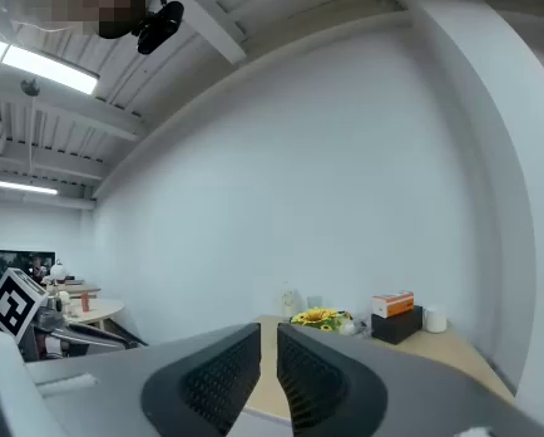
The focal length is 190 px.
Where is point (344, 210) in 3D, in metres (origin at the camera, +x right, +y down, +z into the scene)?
(0.377, -0.046, 0.950)

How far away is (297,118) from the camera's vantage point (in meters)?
1.148

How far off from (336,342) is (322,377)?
18 millimetres

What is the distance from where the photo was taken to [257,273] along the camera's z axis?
1.137 meters

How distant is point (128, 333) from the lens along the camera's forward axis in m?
1.978

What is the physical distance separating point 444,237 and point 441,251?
6.7cm

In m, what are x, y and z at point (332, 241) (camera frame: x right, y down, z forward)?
(0.319, 0.119, 0.954)

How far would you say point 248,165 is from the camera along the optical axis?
1275 millimetres

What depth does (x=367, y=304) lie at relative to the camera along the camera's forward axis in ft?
2.684

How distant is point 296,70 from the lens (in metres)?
1.205

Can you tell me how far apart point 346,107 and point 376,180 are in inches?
19.44

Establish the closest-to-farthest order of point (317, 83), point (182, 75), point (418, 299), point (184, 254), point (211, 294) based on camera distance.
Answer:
point (418, 299)
point (317, 83)
point (211, 294)
point (184, 254)
point (182, 75)

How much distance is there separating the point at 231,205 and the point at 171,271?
2.953 ft

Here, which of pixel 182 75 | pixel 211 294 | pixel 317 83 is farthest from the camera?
pixel 182 75

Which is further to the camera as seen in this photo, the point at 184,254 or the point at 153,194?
the point at 153,194

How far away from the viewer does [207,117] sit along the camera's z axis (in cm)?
157.6

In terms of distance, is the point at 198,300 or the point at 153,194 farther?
the point at 153,194

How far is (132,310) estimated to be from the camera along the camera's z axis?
1.922m

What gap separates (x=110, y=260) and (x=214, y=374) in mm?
3455

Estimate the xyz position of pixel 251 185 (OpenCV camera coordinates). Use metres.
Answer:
(-0.137, -0.222, 1.241)

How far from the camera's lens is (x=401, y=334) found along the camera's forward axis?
546 mm

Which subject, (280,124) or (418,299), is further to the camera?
(280,124)

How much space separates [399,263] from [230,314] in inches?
43.19
